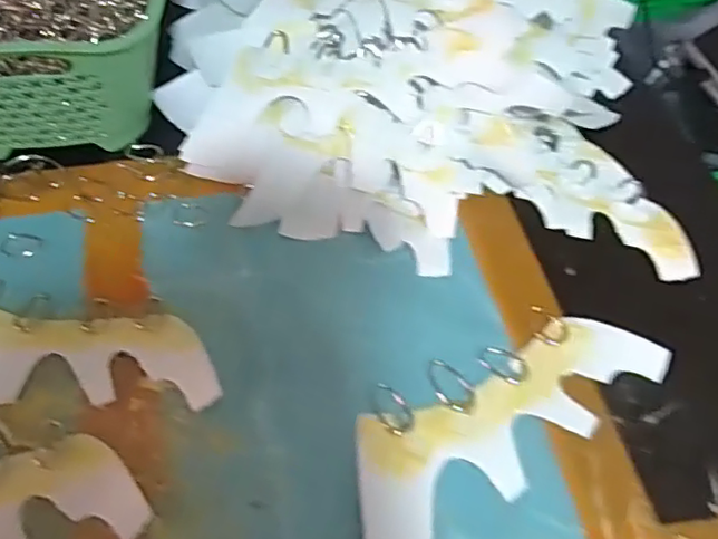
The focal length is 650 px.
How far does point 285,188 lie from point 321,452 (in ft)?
0.582

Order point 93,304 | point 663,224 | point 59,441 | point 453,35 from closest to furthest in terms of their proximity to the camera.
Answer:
point 59,441, point 93,304, point 453,35, point 663,224

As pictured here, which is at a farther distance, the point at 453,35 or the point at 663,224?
the point at 663,224

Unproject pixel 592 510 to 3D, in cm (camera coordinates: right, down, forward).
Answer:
(12.3, 12.7, 41.6)

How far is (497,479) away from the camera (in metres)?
0.414

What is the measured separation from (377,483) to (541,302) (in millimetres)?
167

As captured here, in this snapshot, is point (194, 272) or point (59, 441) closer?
point (59, 441)

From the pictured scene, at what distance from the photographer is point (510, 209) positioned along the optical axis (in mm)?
508

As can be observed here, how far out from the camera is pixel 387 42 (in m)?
0.479

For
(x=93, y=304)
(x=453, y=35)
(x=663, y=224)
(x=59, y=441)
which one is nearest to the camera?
(x=59, y=441)

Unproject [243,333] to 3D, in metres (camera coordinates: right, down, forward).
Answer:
(-0.077, 0.039, 0.427)

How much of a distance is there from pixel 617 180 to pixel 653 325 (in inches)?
4.62

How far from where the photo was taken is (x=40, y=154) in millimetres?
469

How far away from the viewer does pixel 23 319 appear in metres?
0.404

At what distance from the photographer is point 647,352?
18.19 inches

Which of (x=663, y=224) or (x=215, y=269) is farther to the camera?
(x=663, y=224)

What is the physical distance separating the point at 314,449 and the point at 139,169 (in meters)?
0.242

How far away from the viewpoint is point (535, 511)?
0.409m

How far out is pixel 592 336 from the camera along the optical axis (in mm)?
463

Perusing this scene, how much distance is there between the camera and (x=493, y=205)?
507 millimetres

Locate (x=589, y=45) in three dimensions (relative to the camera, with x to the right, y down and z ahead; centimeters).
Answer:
(19.4, -19.6, 58.2)

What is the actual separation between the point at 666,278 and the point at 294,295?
0.255 metres

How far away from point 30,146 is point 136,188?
0.090 m
